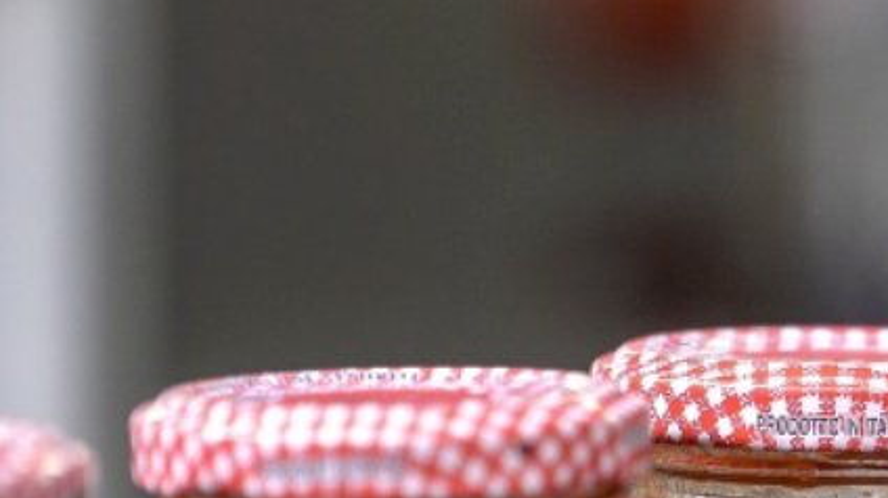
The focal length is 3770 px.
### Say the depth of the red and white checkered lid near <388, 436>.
Its depth is about 15.9 inches.

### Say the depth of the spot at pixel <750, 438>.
Its depth is about 18.1 inches.

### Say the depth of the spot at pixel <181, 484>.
Its depth is about 16.4 inches.

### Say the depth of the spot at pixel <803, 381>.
Its depth is about 18.1 inches.

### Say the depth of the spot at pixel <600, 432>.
Its depth is about 16.4 inches.

